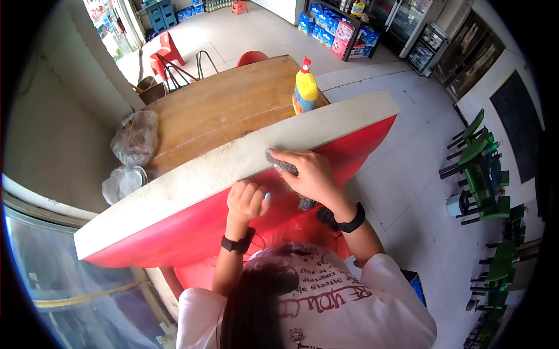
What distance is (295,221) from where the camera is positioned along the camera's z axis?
0.970 m

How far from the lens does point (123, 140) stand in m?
0.586

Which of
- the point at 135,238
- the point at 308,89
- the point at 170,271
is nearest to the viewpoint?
the point at 135,238

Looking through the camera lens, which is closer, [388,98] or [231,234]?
[231,234]

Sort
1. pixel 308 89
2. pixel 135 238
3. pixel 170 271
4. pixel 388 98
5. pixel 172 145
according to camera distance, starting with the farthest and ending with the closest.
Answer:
pixel 170 271
pixel 172 145
pixel 308 89
pixel 388 98
pixel 135 238

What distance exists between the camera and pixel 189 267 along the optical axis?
849mm

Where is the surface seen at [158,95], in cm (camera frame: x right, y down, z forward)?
(-123.0, -85.4, 144.7)

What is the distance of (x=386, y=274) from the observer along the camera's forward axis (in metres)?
0.253

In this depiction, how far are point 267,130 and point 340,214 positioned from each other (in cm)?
23.8

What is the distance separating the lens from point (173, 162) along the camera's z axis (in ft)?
2.206

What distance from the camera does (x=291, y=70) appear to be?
0.842 meters

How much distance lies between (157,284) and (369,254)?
3.526ft

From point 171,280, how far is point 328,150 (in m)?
1.049

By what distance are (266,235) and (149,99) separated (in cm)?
173.5

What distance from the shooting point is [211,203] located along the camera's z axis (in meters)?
0.373

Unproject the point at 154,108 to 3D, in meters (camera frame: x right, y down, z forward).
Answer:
(-0.652, -0.368, 0.750)

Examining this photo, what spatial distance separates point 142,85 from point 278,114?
169.7 centimetres

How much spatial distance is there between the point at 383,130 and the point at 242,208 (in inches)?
18.15

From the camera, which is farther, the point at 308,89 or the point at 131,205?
the point at 308,89

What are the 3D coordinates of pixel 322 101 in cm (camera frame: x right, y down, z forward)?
(23.2, -37.4, 81.3)

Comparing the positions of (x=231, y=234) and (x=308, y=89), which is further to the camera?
(x=308, y=89)

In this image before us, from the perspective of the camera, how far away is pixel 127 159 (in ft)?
1.897

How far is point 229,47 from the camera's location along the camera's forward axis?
75.22 inches
